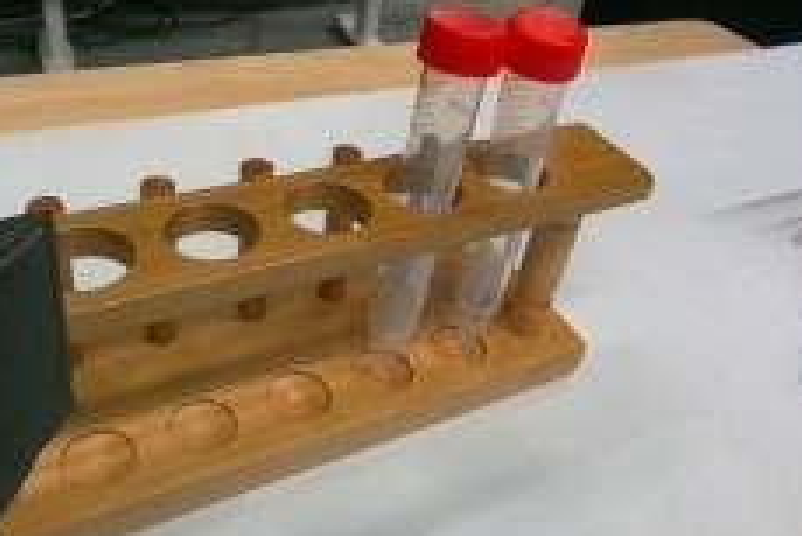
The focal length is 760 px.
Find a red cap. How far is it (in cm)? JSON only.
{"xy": [460, 47], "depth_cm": 18.0}
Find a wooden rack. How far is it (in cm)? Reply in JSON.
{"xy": [236, 390], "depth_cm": 23.3}
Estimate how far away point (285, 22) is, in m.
2.023
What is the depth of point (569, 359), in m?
0.270
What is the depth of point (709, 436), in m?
0.263
